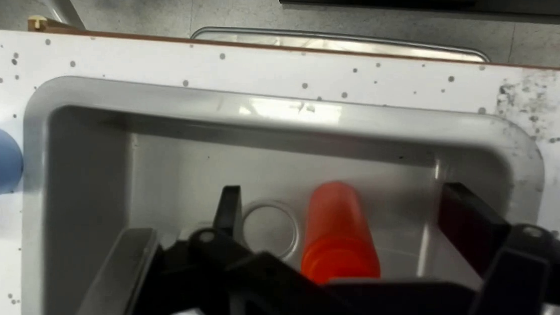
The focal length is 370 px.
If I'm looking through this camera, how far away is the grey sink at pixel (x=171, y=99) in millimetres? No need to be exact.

170 mm

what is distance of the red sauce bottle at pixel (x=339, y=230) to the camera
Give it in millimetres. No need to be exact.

143 mm

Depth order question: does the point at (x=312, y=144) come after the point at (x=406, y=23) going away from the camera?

no

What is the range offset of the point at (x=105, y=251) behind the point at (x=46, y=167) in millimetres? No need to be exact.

46 mm

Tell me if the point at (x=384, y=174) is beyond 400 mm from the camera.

no

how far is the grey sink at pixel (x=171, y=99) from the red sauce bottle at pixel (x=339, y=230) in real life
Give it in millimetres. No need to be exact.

95 mm

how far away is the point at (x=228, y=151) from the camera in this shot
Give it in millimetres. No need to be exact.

225 mm

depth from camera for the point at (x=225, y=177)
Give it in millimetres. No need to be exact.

227 mm

